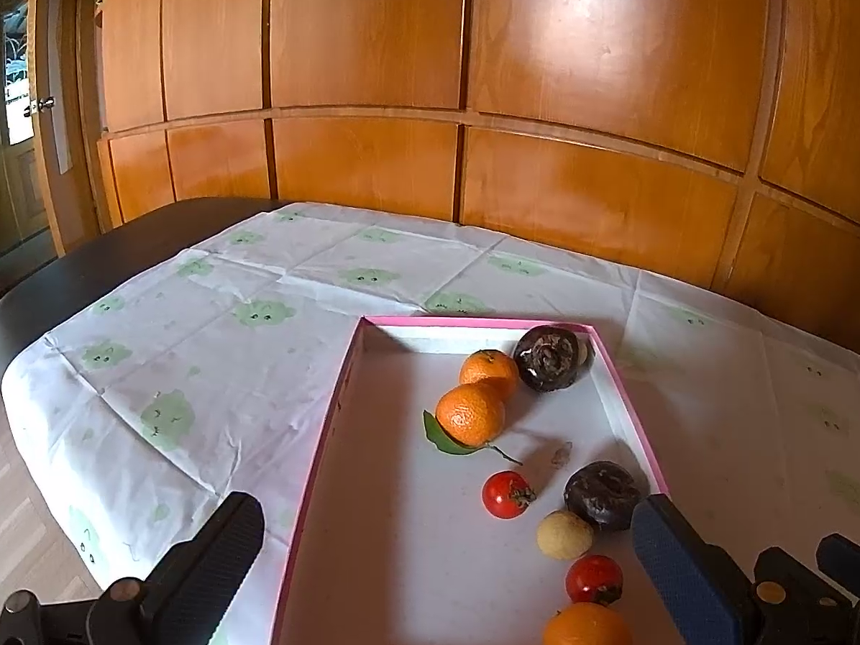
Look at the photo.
Operator: Any idea how wide the dark wrinkled fruit at column 548, row 354 is?
A: 5 centimetres B: 2 centimetres
Robot: A
Operator: Estimate the distance that separates the small yellow fruit at column 564, row 536 and the dark wrinkled fruit at column 548, row 354.
A: 14 centimetres B: 20 centimetres
Robot: A
Operator: camera to the white cloth at column 188, row 387 distance pls
A: 31 centimetres B: 14 centimetres
Robot: A
Operator: The dark wrinkled fruit at column 548, row 354 is how far from the camera?
A: 17 centimetres B: 95 centimetres C: 53 centimetres D: 30 centimetres
Robot: D
